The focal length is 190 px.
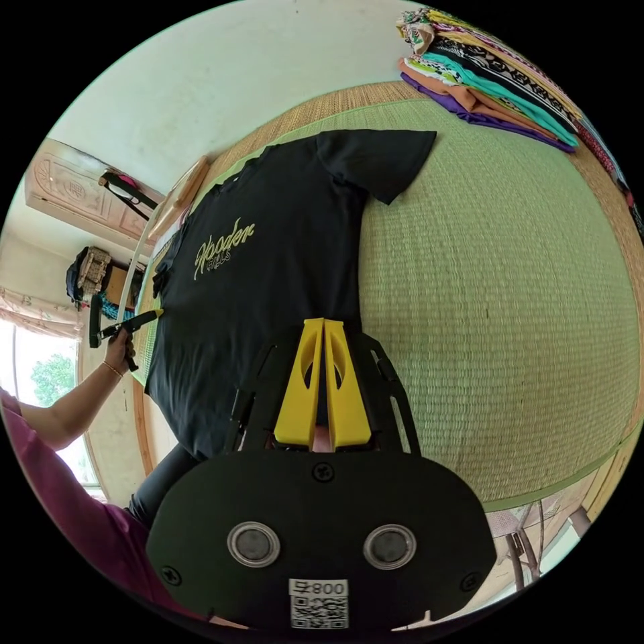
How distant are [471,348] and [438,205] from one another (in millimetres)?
159

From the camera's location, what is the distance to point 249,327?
236 millimetres

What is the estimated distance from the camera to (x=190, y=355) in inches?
11.50

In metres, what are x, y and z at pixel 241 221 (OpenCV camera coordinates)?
(-0.161, -0.207, 0.315)

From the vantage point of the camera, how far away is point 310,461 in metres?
0.046

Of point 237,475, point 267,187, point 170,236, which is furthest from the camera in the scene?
point 170,236

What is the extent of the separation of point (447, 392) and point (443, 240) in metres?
0.146

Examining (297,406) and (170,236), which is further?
(170,236)

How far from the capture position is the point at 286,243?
241mm

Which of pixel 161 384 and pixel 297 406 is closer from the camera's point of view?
pixel 297 406

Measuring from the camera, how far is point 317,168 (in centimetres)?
24.7

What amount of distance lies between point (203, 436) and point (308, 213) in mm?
370

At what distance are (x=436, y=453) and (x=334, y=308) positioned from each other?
0.549 feet

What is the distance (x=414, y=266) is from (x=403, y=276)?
1.5 cm

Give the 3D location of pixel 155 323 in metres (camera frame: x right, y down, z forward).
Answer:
(-0.532, -0.011, 0.449)

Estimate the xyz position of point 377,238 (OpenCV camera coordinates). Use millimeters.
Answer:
(59, -97, 188)

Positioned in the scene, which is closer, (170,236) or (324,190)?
(324,190)

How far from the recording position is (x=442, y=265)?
6.04 inches

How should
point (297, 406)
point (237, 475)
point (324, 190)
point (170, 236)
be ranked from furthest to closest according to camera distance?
point (170, 236)
point (324, 190)
point (297, 406)
point (237, 475)

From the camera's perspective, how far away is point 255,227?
0.943 ft

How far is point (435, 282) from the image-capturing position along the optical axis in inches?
6.07

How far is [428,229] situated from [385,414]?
0.621 feet

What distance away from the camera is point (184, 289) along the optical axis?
37.4 cm
